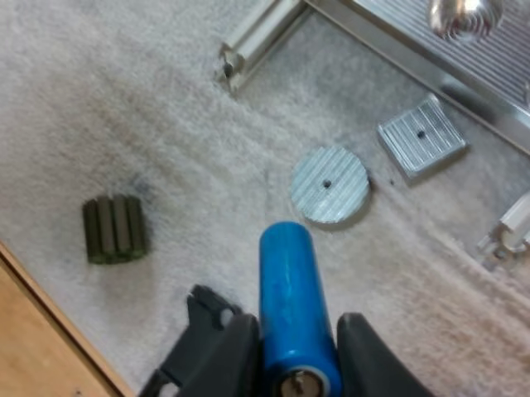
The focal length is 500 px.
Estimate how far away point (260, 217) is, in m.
0.35
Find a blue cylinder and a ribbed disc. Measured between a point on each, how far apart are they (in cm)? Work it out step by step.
Blue cylinder: pixel (296, 337), depth: about 10.3 cm
Ribbed disc: pixel (330, 186), depth: about 31.3 cm
Gap in the image plane: about 5.0 cm
Depth gap = 31.3 - 10.3 = 21.0 cm
Straight-line distance = sqrt(gap in the image plane^2 + depth gap^2) = sqrt(5.0^2 + 21.0^2) = 21.6 cm
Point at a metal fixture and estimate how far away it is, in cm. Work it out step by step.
Position in the image: (420, 140)
Opposite edges: (392, 158), (450, 121)
Apparent span = sqrt((450 - 392)^2 + (158 - 121)^2) = 69 px
Real span: about 3.9 cm
Depth = focal length * real span / apparent span = 500 * 3.9 / 69 = 28.3 cm
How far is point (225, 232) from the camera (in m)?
0.35
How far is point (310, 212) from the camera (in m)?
0.31
